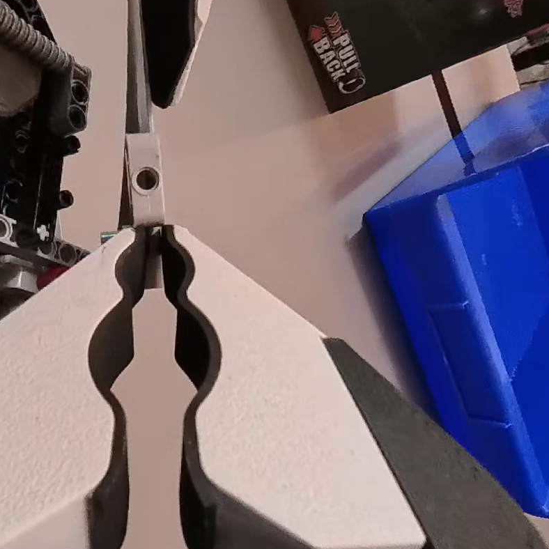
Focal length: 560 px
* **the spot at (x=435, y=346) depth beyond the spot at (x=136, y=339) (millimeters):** 137
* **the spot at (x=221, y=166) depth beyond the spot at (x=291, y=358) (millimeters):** 172
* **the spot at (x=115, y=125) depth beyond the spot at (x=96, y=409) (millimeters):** 142
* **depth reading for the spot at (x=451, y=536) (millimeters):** 70
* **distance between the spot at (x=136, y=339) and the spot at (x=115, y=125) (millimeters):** 87
